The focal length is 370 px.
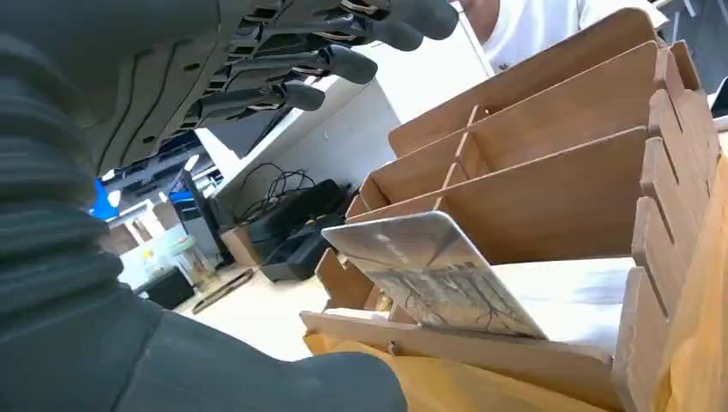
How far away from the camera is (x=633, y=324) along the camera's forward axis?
0.098m

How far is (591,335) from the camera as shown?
0.380 ft

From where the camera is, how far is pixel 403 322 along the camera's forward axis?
0.173 meters

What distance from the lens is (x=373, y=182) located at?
0.990 feet

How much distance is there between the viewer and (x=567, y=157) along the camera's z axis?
0.158 m

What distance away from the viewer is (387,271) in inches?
5.07

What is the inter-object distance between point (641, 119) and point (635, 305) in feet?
0.375

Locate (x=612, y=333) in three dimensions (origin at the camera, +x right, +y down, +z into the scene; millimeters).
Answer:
(74, 37, 113)

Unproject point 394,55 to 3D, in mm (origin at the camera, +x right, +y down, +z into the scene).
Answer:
(25, -185, 434)

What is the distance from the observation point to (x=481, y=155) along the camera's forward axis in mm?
230

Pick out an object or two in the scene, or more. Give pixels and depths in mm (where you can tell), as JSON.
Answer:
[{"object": "card", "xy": [430, 275], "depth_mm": 117}, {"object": "box", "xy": [532, 145]}]

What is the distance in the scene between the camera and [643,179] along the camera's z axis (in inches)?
4.70
